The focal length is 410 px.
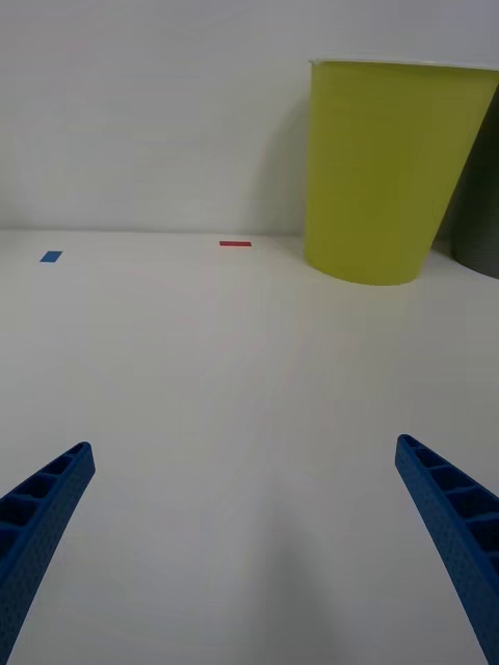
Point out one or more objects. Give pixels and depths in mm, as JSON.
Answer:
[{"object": "light green bin", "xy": [387, 171], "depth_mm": 427}]

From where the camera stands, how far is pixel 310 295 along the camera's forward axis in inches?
18.52

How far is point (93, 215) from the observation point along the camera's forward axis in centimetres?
59.8

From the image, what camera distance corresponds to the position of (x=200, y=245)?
58.5cm

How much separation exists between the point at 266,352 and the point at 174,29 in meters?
0.411

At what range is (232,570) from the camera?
19.9cm

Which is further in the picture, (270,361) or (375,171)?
(375,171)

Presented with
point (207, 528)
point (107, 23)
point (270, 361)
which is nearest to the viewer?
point (207, 528)

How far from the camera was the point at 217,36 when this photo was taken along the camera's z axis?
0.490 metres

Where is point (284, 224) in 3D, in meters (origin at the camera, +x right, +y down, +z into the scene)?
(0.056, -0.170, 0.634)

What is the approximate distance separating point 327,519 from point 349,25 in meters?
0.559

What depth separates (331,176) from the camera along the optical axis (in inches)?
18.13

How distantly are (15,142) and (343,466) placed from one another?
571mm

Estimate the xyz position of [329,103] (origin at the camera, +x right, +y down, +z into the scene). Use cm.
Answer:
(8.5, -24.3, 42.5)

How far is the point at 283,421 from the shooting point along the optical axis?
0.292 m

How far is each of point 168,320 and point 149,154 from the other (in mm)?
287

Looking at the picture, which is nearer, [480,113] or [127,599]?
[127,599]

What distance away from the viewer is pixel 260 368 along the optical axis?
13.58 inches
